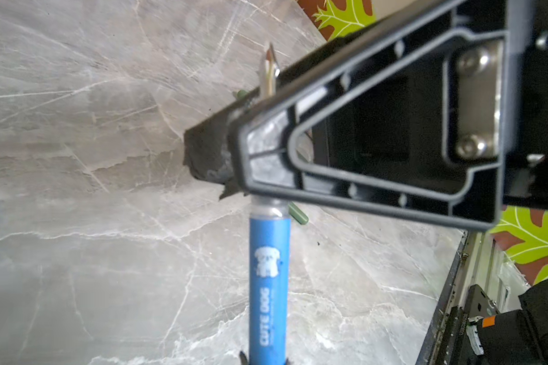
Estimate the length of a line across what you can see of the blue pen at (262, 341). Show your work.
Actual size ≈ 1.1 cm
Endpoints: (249, 341), (285, 341)
Size in pixels = 285 - 249 = 36 px
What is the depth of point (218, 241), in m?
0.27
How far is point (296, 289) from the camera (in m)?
0.30
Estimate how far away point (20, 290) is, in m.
0.18
